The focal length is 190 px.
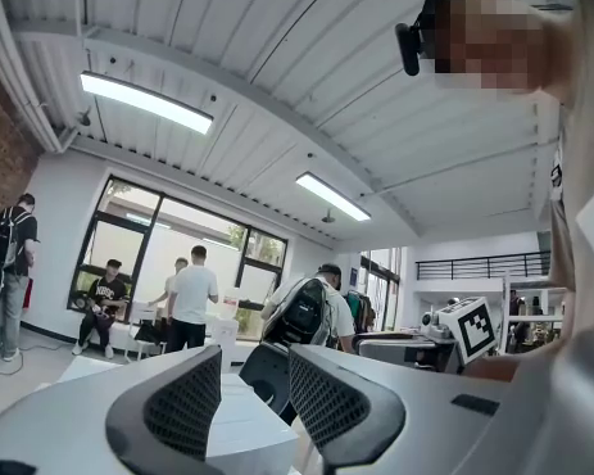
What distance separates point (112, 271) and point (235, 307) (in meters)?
1.886

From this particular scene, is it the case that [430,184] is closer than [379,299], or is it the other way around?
[430,184]

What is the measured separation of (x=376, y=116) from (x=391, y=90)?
0.933 ft

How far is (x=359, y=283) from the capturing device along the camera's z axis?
5309mm

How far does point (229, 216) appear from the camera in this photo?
3.460m

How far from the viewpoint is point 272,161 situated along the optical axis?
238.8cm

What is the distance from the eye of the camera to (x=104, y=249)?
6.874 feet

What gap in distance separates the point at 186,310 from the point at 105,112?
103.62 inches

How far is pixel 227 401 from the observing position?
35.8cm

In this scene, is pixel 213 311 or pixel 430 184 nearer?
pixel 430 184

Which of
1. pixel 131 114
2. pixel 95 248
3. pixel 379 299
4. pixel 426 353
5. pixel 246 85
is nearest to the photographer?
pixel 426 353

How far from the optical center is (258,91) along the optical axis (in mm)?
1437

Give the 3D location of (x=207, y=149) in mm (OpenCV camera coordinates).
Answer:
(-1127, -1169, 2242)

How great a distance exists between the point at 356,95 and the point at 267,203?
237.9 centimetres

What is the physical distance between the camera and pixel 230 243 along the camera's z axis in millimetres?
3464

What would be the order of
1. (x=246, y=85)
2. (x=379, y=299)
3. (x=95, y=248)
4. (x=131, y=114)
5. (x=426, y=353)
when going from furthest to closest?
1. (x=379, y=299)
2. (x=95, y=248)
3. (x=131, y=114)
4. (x=246, y=85)
5. (x=426, y=353)

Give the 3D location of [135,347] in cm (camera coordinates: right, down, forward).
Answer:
(-211.4, 147.5, 180.5)

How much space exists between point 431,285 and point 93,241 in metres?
7.847

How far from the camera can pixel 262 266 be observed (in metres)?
3.819

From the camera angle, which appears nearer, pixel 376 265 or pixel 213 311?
pixel 213 311

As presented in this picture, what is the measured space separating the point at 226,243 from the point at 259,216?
801 millimetres

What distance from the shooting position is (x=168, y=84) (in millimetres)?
1310

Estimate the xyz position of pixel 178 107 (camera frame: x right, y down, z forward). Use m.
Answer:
(-0.885, -1.061, 1.210)
